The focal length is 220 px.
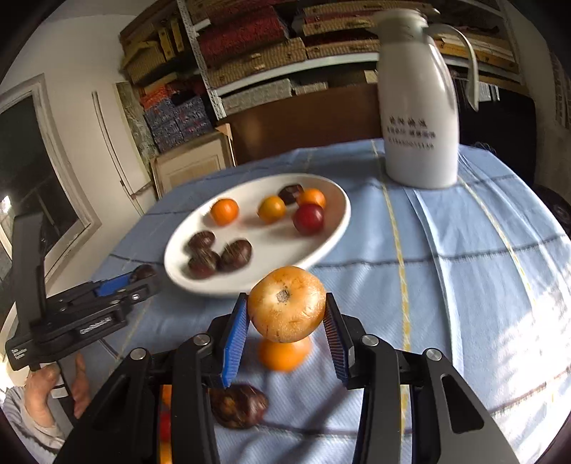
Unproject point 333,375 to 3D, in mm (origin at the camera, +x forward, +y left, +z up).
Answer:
(142, -35, -100)

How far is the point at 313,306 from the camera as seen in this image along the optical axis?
0.352ft

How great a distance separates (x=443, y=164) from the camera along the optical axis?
10.11 inches

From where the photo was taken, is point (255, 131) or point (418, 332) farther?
point (255, 131)

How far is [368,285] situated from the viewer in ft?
0.65

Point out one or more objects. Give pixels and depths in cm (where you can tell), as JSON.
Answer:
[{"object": "white thermos jug", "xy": [421, 104], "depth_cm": 21.7}, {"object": "blue checked cloth", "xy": [464, 250], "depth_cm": 18.7}, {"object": "plate", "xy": [335, 221]}, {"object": "chestnut", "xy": [239, 405], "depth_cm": 12.2}, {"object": "orange fruit", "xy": [287, 303], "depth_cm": 10.6}]

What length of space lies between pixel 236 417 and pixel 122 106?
1.71 m

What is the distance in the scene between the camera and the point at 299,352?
0.14m

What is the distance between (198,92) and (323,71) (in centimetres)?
79.1

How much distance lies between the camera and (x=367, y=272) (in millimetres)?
210

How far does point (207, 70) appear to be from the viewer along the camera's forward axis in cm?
86.1

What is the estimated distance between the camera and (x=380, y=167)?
0.38 meters

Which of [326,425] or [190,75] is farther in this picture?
[190,75]

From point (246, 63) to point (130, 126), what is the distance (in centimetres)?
90.3

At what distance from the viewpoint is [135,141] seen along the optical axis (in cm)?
112.7

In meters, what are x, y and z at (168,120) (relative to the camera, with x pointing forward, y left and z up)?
(1.158, 0.804, 0.831)

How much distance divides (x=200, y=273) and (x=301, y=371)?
0.517ft

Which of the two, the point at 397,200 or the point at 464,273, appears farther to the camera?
the point at 397,200
